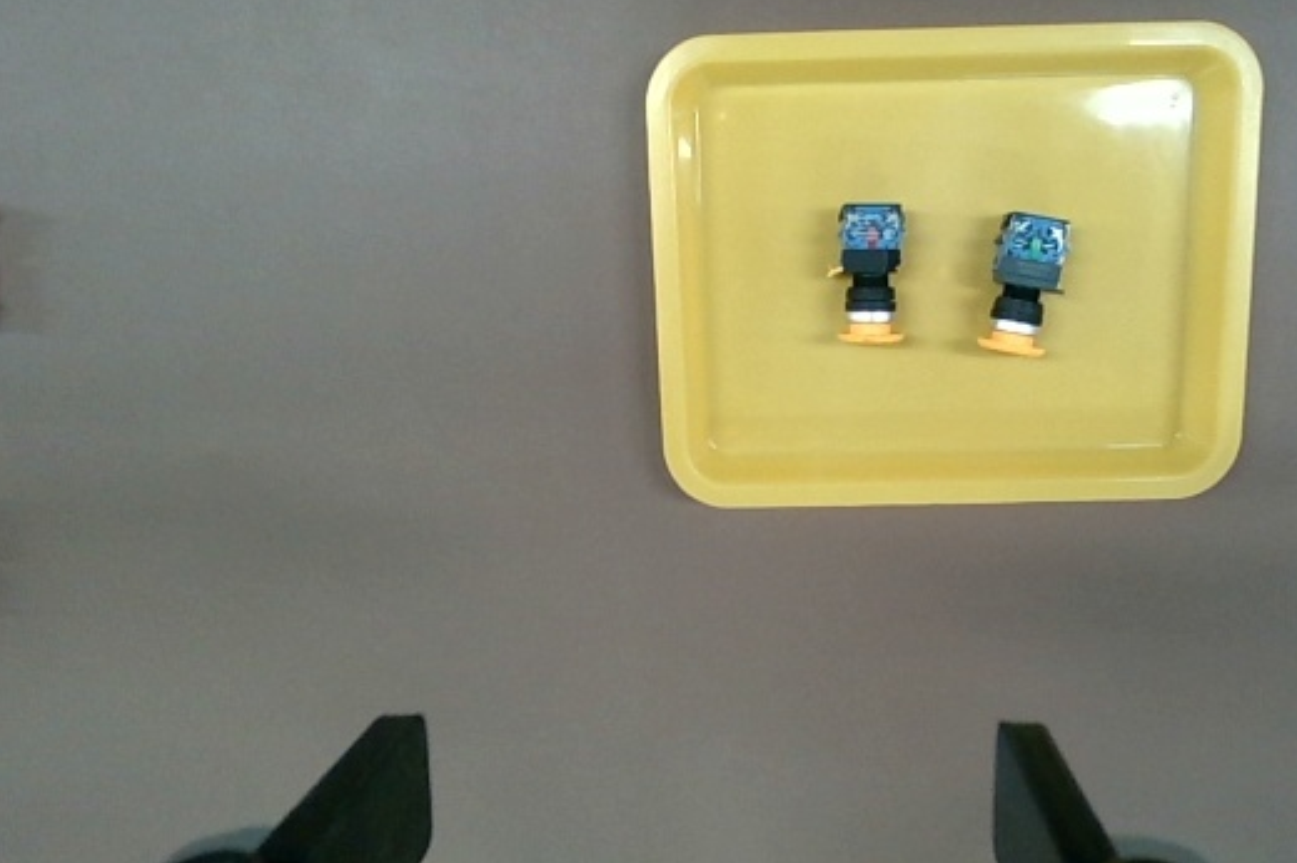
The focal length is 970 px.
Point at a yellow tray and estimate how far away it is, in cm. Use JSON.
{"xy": [1118, 128], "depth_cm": 54.4}
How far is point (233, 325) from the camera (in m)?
0.579
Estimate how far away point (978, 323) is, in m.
0.567
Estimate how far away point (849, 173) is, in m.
0.553
